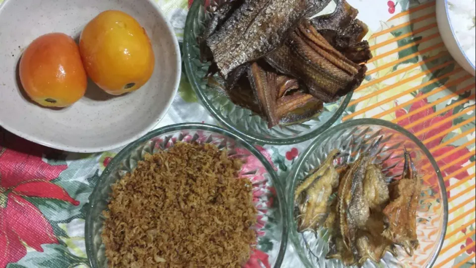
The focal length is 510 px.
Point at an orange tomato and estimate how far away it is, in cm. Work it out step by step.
Position in the image: (117, 52)
Edges: (100, 13), (133, 90)
Size in pixels = √((133 - 100)² + (90 - 13)²) = 84 px
Real size ≈ 5.9 cm
Distance from the camera = focal length × real size / size in pixels = 510 × 5.9 / 84 = 35.8 cm
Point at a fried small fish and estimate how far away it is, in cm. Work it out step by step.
Position in the image: (354, 200)
Edges: (354, 258), (381, 137)
Size in pixels = √((381 - 354)² + (258 - 137)²) = 124 px
Real size ≈ 10.1 cm
Distance from the camera = focal length × real size / size in pixels = 510 × 10.1 / 124 = 41.5 cm
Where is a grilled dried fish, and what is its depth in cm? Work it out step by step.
Position in the image: (404, 208)
Edges: (407, 151), (407, 253)
Size in pixels = 253 - 151 = 102 px
Real size ≈ 8.4 cm
Distance from the camera = focal length × real size / size in pixels = 510 × 8.4 / 102 = 42.0 cm
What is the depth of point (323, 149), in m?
0.44
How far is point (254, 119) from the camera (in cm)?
41.6
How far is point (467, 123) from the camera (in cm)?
52.1
